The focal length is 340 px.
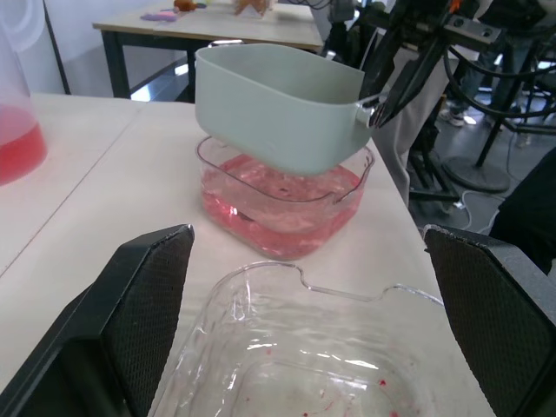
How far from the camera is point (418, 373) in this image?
0.24 metres

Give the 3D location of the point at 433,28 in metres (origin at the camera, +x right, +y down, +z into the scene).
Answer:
(0.108, -0.125, 0.234)

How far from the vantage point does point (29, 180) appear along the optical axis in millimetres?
396

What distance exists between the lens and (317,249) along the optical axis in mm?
340

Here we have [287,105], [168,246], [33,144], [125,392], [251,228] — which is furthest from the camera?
[33,144]

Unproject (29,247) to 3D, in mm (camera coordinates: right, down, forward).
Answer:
(-229, 36, 311)

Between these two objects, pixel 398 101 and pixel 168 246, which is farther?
pixel 398 101

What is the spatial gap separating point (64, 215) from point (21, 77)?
0.19 m

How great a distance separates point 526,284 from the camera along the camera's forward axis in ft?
0.21

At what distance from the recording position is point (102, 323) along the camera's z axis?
2.21 inches

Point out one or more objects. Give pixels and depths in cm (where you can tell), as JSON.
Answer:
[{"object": "colander", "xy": [279, 109], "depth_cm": 25.2}, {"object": "basin", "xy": [279, 208]}]

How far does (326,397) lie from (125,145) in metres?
0.41

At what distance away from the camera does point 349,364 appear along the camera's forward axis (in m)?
0.24

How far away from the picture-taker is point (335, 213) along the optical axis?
327 millimetres

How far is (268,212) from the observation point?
292 mm

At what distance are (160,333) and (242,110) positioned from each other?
225 mm

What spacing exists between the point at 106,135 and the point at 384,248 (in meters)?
0.41

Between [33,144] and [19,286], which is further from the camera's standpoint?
[33,144]
